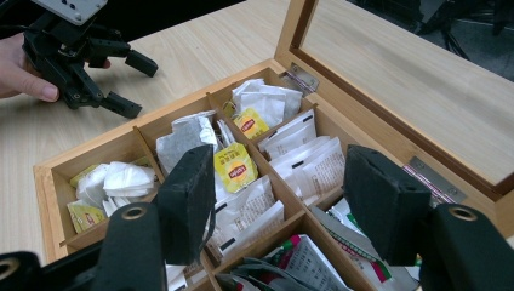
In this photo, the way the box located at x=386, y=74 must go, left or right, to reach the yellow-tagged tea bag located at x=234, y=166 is left.
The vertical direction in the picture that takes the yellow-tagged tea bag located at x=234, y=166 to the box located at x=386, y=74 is up.
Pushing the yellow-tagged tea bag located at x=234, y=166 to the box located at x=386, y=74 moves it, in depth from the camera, farther
